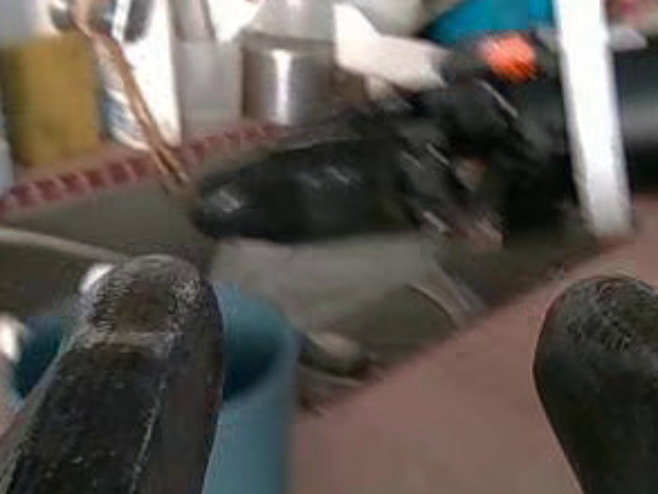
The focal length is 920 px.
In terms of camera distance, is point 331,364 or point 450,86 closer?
point 450,86

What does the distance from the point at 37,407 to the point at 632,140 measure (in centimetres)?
21.2

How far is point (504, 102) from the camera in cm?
26.4

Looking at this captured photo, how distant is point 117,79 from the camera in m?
0.706

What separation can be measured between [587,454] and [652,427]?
0.064 ft

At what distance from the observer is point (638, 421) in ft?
0.261

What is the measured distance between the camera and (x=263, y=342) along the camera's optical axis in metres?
0.276

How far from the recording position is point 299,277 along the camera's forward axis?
2.282ft

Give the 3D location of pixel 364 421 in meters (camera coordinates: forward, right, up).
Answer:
(0.390, 0.015, -0.075)

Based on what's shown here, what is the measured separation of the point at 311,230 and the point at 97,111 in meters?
0.503

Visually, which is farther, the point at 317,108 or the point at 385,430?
the point at 317,108

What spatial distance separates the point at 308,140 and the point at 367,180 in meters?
0.022

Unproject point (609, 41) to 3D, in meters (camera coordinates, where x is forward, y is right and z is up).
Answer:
(0.252, 0.078, 0.058)

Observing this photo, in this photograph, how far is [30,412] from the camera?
0.071 m

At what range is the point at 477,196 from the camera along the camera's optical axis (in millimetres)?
274

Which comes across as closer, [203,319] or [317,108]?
[203,319]

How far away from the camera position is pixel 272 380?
0.244 meters
